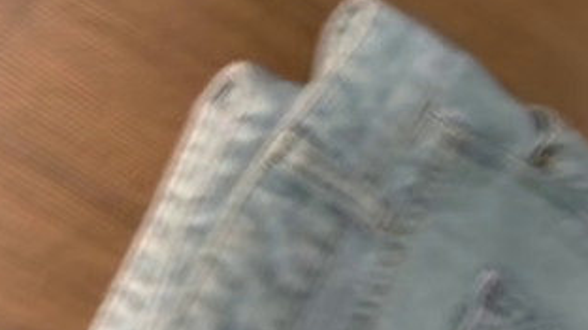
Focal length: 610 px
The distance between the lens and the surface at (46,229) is 7.7 inches.
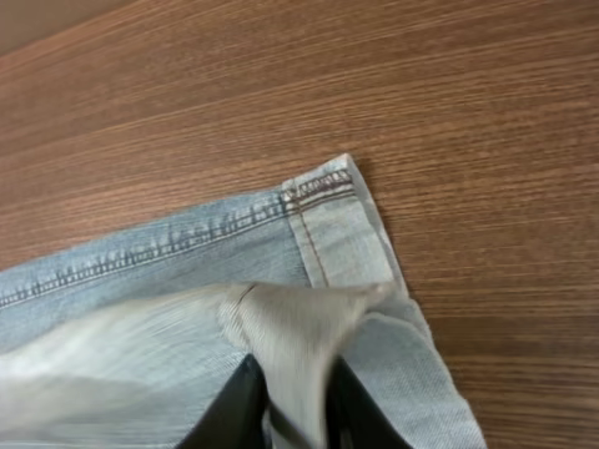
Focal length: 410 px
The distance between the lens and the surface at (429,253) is 6.4 inches.
